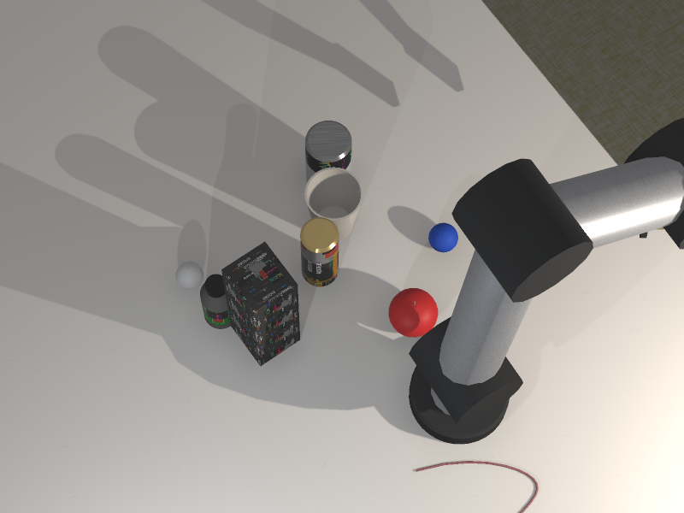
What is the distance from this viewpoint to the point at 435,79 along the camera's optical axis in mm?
2312

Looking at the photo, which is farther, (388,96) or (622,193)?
(388,96)

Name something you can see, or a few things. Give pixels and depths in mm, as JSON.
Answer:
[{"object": "cup", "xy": [334, 197], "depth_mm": 2204}, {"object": "can", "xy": [327, 147], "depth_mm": 2129}]

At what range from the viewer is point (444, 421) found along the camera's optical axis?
2.067 m

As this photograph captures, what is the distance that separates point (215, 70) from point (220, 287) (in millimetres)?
416

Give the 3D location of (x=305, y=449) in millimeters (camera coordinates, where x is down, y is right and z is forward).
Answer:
(265, -50, 2086)

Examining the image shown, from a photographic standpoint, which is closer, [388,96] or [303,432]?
[303,432]

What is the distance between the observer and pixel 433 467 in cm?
207.6

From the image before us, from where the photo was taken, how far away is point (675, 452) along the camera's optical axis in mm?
2090

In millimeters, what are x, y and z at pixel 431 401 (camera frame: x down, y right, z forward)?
(198, 122, 2078)

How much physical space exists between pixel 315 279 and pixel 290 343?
0.098 meters

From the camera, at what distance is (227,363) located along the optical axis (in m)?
2.133

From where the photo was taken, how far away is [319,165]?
2.140m

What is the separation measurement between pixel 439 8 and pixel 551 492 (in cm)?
77.8

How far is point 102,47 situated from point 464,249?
640 millimetres

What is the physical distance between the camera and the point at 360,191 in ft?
6.987

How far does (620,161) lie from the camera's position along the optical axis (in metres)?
3.061
